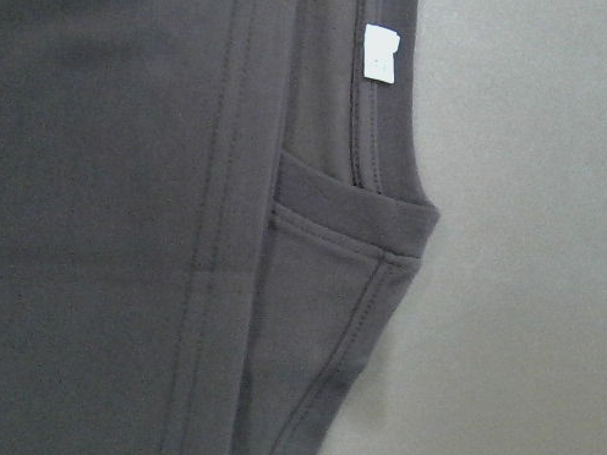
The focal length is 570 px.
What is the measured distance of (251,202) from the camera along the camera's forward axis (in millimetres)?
184

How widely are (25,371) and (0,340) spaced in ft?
0.04

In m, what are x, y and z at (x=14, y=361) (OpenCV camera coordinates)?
(-0.085, 0.039, 0.164)

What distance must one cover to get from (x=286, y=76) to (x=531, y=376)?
14.1 centimetres

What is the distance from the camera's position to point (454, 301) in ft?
0.67

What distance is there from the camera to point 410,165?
0.20 metres

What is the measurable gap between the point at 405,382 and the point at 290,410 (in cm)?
4.2

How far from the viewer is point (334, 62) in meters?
0.20

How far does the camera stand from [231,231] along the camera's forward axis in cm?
18.2

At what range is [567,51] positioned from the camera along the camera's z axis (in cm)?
22.2

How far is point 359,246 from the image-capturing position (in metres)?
0.19

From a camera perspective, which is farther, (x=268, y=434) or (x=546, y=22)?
(x=546, y=22)

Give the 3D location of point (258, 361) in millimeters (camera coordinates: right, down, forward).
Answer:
(-15, 44, 184)

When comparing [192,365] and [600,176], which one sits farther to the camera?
[600,176]

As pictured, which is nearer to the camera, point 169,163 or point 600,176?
point 169,163

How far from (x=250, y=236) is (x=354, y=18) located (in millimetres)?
85

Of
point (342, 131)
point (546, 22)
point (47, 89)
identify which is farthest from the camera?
point (546, 22)

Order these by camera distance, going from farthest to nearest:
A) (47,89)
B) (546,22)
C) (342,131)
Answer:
(546,22), (342,131), (47,89)

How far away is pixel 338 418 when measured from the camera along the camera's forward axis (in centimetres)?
19.1

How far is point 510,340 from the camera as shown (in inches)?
8.29

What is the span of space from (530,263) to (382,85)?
8.7cm

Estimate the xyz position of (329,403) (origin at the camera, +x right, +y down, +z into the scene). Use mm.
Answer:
(9, 59, 190)

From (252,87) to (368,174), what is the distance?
49 millimetres
